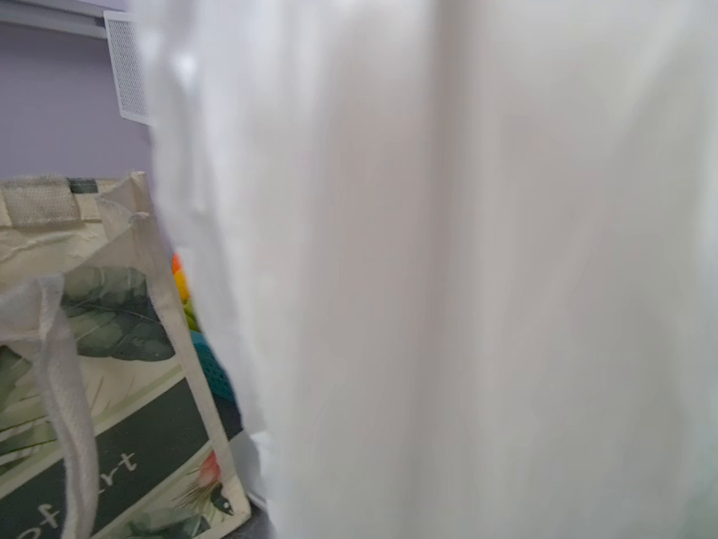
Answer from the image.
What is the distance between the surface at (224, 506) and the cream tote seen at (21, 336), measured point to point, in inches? about 8.9 in
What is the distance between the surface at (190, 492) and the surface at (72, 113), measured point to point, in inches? about 16.4 in
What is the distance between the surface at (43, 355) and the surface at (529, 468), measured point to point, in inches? about 8.6 in
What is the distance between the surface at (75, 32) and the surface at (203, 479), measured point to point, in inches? about 17.5 in
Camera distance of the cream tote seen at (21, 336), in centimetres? about 19.2 cm
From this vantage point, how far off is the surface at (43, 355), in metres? about 0.201 m
